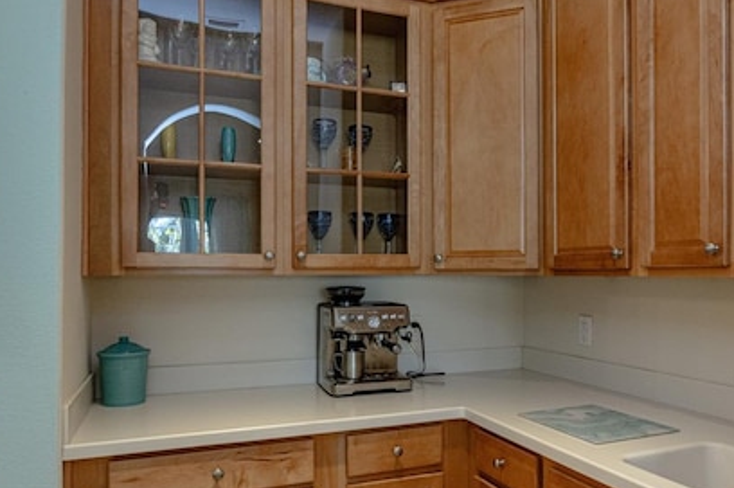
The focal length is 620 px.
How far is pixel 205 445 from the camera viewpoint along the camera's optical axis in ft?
5.84

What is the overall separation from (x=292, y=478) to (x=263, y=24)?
147 centimetres

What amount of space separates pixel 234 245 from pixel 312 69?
680 millimetres

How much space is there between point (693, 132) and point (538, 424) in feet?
3.01

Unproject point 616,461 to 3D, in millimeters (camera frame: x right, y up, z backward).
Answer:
(596, -521, -1401)

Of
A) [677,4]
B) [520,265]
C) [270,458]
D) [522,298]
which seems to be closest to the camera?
[677,4]

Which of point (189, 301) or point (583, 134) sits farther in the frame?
point (189, 301)

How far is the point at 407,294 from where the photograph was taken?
8.56 ft

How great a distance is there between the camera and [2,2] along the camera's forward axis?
160 centimetres

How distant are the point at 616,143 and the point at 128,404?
1.77 metres

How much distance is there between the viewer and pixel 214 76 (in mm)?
2145

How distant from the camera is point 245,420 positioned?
190 centimetres

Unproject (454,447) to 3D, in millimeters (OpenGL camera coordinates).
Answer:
(294, -679, -2020)

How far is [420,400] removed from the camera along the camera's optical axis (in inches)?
84.5

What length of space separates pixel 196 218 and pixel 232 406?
0.63 m

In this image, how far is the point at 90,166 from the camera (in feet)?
6.52

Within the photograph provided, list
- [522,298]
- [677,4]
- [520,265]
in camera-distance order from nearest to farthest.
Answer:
[677,4] → [520,265] → [522,298]

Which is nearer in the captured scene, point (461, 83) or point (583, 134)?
point (583, 134)

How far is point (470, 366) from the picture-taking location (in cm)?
267

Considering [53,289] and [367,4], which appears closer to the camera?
[53,289]

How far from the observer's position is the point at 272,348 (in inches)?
96.5

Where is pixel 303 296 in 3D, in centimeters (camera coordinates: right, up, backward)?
(-25, -21, -250)

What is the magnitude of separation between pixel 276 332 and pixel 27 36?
128 cm
